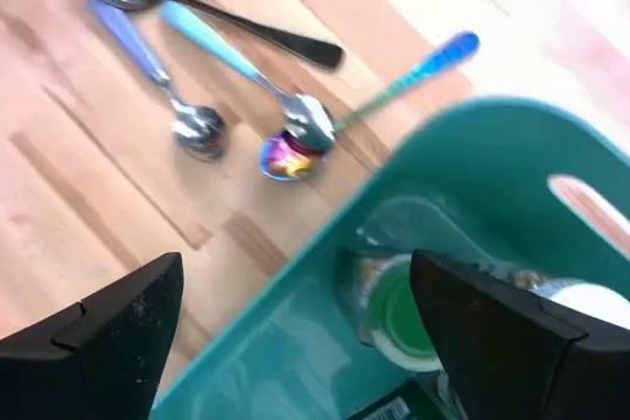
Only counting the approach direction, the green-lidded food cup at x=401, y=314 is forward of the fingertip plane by 3.0 cm.
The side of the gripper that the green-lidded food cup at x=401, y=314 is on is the right.
